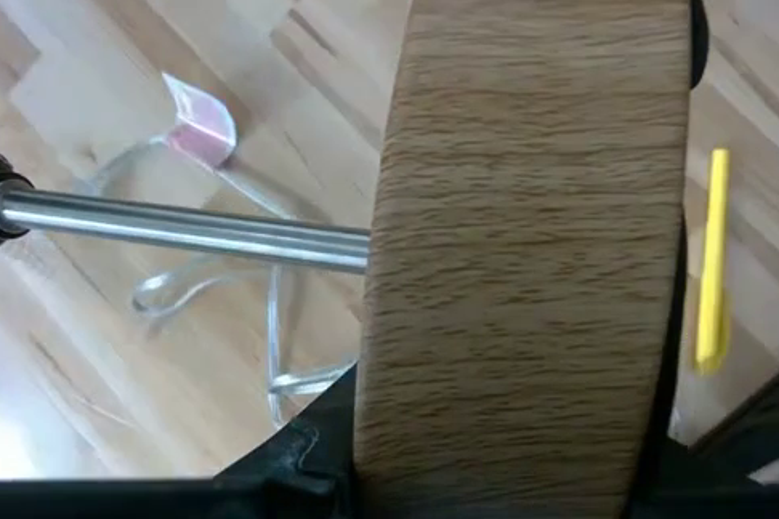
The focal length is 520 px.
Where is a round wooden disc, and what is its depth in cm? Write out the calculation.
Location: (531, 189)
Opposite edges: (370, 268), (670, 295)
Span in pixels = sqrt((670 - 370)^2 + (295 - 268)^2) = 301 px
Real span: about 3.7 cm
Distance = focal length * real span / span in pixels = 520 * 3.7 / 301 = 6.4 cm
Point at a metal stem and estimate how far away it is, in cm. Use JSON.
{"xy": [12, 212], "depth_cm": 14.9}
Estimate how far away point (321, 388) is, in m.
0.37
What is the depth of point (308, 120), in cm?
37.0
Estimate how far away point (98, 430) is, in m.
0.40
